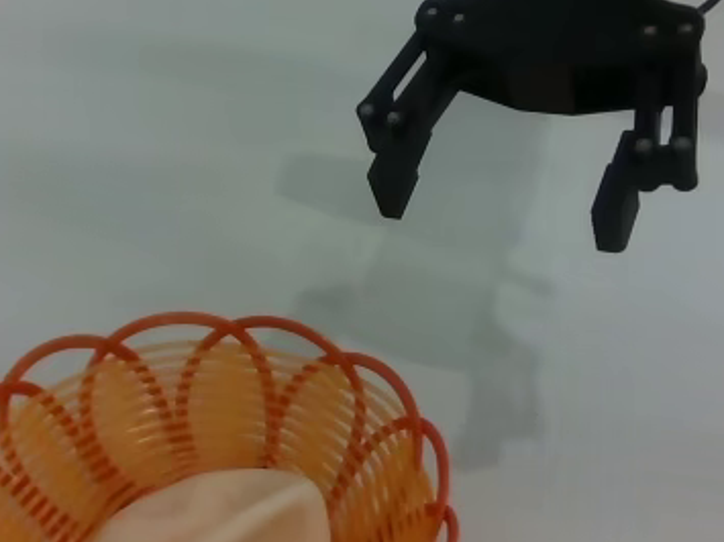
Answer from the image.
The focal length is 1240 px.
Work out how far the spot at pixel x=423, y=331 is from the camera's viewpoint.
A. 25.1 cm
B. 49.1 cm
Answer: B
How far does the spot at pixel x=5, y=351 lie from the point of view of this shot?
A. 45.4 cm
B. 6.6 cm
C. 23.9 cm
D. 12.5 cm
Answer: A
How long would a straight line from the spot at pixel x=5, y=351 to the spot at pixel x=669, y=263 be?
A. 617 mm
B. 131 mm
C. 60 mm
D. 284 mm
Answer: D
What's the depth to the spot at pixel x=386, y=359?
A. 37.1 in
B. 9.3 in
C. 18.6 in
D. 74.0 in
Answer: C
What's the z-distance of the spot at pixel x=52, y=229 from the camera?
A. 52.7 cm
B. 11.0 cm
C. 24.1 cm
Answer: A
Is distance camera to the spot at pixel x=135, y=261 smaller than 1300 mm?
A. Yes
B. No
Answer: A
